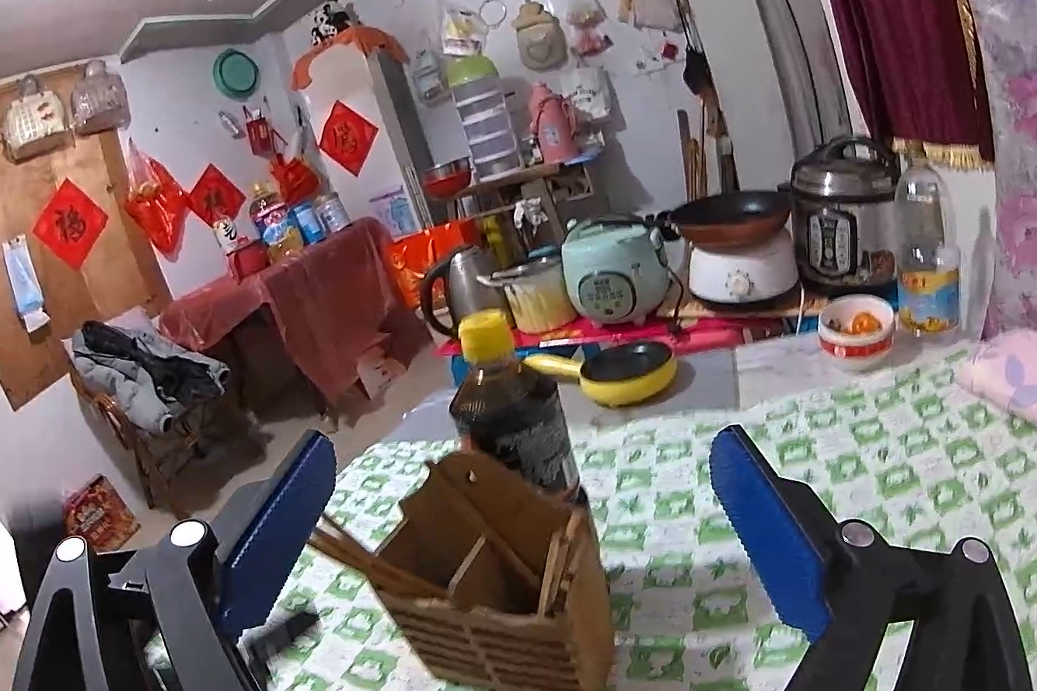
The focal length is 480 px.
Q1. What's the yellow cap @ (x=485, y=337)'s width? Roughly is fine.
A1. 3 centimeters

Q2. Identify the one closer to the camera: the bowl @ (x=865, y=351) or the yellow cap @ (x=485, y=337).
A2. the yellow cap

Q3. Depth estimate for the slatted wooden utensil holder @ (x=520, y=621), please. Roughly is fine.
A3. 23 centimeters

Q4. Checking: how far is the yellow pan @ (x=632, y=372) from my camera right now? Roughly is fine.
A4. 69 centimeters

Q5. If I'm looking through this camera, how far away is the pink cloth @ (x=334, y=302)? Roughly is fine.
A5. 192 centimeters

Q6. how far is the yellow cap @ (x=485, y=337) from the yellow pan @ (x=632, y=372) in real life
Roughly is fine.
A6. 44 centimeters

